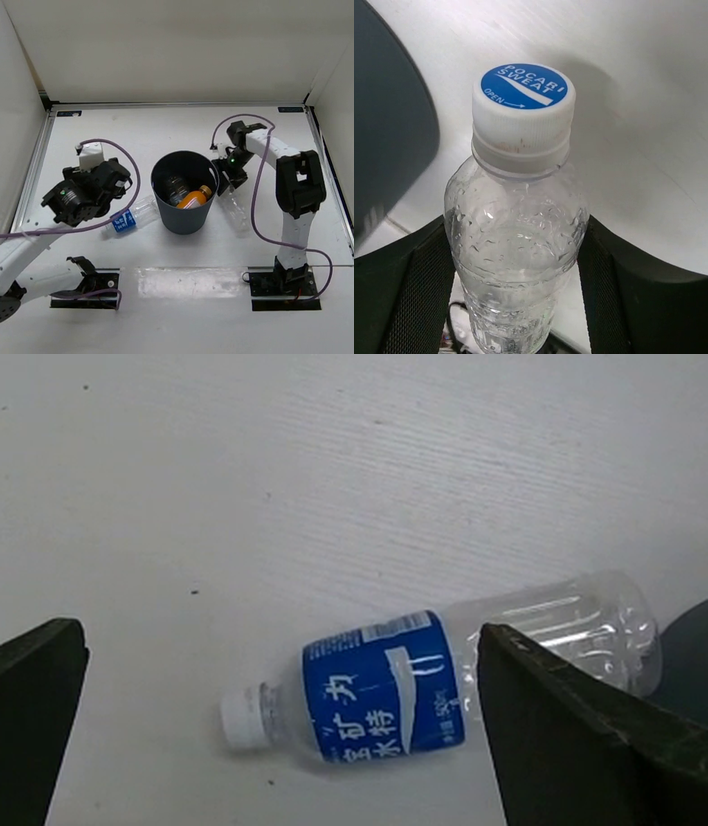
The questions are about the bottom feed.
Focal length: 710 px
Question: How far left or right should I steer the arm to line up with the bottle at [446, 686] (cm)? A rough figure will do.
Answer: right 7

Question: What's the remaining forward stroke to the bottle at [446, 686] (cm)? A rough figure will do. Just the number.
Answer: 8

